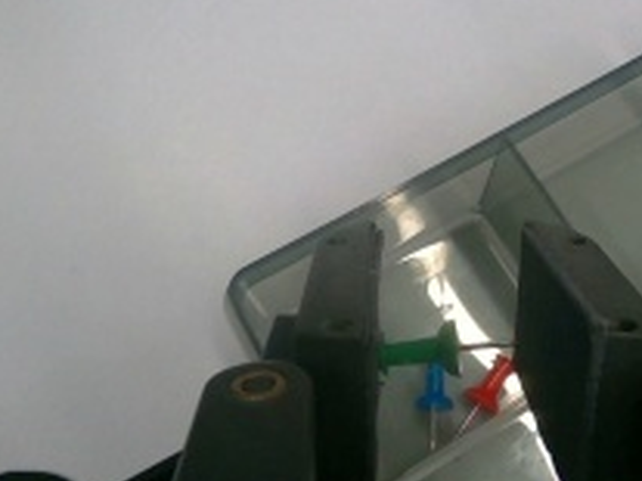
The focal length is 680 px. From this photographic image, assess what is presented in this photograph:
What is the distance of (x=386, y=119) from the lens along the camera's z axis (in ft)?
0.610

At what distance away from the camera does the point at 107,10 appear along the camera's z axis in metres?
0.205

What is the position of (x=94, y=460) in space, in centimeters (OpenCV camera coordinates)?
(-5.2, 5.2, 16.3)

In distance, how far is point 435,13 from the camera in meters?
0.196

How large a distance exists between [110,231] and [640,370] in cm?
14.4

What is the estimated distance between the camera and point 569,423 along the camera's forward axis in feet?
0.255

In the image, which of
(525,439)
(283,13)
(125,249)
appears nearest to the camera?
(525,439)

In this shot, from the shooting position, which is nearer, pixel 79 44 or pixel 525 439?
pixel 525 439

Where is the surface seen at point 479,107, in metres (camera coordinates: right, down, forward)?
(0.044, -0.037, 0.185)

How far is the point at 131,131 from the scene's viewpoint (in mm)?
191

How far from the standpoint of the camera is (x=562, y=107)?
0.140 meters

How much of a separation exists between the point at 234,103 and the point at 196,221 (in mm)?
36

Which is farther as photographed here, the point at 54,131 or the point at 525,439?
the point at 54,131

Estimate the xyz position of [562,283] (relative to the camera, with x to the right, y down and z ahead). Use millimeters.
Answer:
(30, 5, 81)

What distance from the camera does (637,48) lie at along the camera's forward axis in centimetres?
18.8

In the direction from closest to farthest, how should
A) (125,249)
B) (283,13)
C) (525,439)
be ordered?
(525,439) < (125,249) < (283,13)

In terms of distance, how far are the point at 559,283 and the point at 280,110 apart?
123 mm

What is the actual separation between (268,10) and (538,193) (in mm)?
106

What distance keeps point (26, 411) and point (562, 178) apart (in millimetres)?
146

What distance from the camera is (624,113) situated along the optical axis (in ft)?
0.560

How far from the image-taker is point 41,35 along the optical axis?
20.4cm

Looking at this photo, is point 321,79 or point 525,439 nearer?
point 525,439

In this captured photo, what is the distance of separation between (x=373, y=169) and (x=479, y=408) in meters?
0.068
